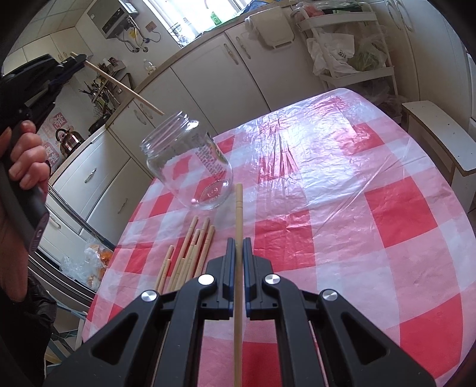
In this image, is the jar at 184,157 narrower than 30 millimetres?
No.
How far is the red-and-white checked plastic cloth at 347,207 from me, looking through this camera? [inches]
5.4 inches.
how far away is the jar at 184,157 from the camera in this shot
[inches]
7.4 inches.
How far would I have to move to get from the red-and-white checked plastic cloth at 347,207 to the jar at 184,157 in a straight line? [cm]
16.9 centimetres.
